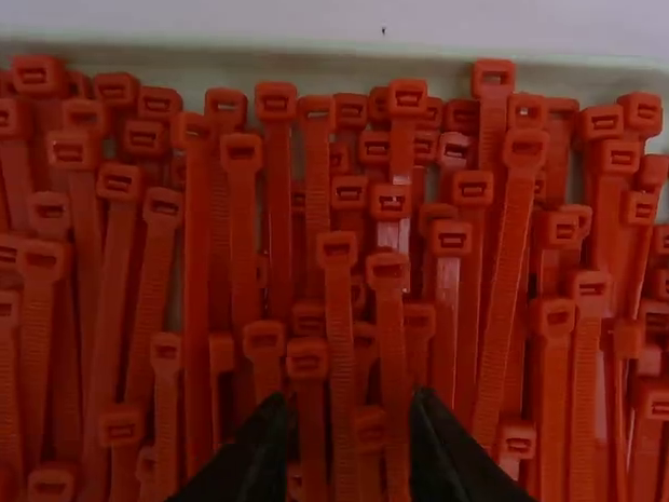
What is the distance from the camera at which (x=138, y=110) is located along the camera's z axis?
99 mm

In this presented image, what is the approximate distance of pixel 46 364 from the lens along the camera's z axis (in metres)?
0.096

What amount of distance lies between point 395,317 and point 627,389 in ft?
0.210

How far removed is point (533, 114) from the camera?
9.9cm

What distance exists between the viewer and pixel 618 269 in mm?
102

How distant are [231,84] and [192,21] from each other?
0.022 meters

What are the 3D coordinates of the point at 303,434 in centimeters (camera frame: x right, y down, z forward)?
(-0.7, 4.2, 9.6)

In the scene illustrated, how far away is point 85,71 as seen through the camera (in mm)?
100

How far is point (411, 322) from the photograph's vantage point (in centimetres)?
9.7

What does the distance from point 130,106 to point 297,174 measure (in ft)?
0.137

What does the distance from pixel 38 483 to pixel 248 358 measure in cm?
5.5

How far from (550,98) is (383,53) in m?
0.044

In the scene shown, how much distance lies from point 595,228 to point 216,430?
0.338 ft

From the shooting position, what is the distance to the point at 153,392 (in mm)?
100

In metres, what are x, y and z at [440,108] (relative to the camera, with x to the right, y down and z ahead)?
(0.026, -0.035, 0.103)

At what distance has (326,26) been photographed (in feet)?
0.360

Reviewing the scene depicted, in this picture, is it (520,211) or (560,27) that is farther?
(560,27)

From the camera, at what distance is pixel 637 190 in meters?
0.104

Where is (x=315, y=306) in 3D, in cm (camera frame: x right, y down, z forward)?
(-0.4, 1.3, 9.8)
